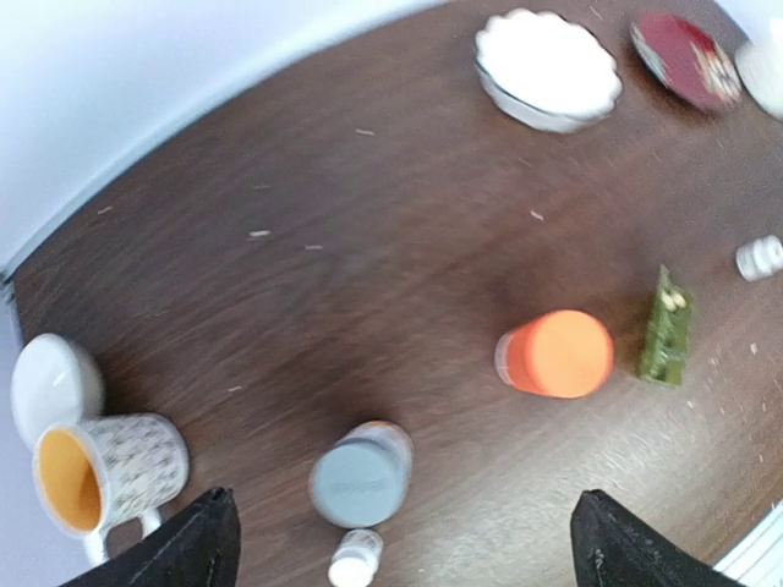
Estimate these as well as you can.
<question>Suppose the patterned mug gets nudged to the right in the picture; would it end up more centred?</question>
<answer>yes</answer>
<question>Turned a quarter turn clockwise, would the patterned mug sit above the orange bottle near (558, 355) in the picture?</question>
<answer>yes</answer>
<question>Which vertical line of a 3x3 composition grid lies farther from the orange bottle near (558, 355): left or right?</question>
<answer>left</answer>
